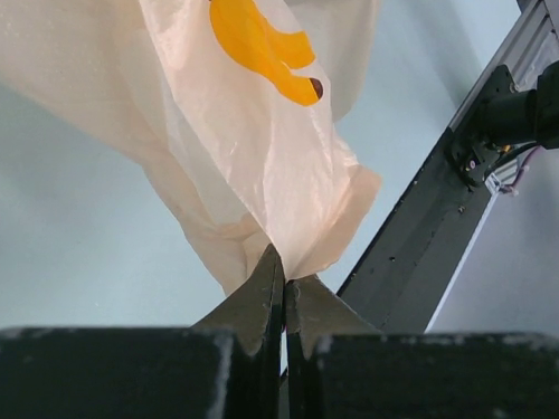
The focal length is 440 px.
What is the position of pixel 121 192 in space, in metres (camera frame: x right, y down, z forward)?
(-0.103, -0.011, 0.286)

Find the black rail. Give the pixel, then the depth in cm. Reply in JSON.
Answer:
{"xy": [453, 209], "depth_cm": 50.4}

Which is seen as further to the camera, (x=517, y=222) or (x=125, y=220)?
(x=517, y=222)

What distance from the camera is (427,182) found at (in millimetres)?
480

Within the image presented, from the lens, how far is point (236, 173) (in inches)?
4.72

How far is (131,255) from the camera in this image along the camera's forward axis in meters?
0.287

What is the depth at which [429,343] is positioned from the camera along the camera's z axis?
0.034 meters

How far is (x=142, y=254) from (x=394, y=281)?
256mm

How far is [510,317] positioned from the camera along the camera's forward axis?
1.884 feet

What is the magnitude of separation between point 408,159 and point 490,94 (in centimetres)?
18.9

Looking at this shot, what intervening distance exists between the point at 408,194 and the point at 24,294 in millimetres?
358

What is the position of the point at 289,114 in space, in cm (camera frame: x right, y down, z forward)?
(0.3, -2.8, 12.7)

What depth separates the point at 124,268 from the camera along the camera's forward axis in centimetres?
28.5

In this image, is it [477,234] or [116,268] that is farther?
[477,234]

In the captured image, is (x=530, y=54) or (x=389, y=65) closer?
(x=389, y=65)

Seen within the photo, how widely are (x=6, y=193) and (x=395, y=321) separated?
1.146 feet

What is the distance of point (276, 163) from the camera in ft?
0.398

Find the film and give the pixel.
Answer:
[263,143]

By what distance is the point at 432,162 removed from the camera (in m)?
0.488
